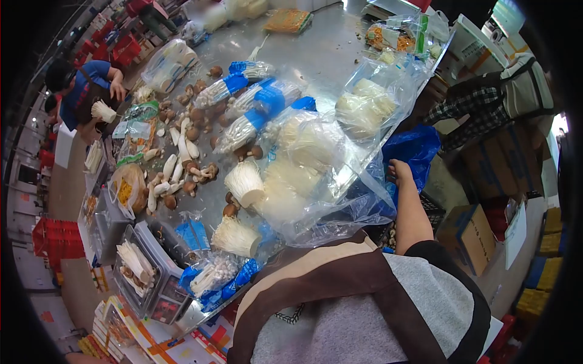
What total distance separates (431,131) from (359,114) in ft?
1.22

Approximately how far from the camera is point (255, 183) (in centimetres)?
46.2

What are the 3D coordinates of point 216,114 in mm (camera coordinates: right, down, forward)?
(-255, -233, 599)

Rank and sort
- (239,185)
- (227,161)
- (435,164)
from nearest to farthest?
(239,185), (227,161), (435,164)

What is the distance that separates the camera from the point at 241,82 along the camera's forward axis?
1.814 ft

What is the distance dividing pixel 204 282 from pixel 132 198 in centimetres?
43.2

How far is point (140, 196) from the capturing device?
1.892 ft

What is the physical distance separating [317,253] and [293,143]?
0.820 feet

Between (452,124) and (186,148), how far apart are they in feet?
6.84

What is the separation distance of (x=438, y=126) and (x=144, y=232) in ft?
7.28

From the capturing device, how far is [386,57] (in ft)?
1.63

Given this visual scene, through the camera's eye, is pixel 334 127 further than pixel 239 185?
No

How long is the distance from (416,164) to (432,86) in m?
1.34

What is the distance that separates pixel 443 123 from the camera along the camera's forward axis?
124.0 centimetres

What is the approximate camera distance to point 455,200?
1083 mm

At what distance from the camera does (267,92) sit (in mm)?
484

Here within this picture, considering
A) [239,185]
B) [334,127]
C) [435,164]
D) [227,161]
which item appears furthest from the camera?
[435,164]

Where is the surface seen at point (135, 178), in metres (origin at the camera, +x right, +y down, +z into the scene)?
(-0.604, -0.008, 0.553)

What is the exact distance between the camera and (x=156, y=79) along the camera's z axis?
615mm

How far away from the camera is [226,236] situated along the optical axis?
0.48 metres

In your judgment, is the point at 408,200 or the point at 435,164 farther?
the point at 435,164

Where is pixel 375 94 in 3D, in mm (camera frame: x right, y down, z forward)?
(252, -247, 454)
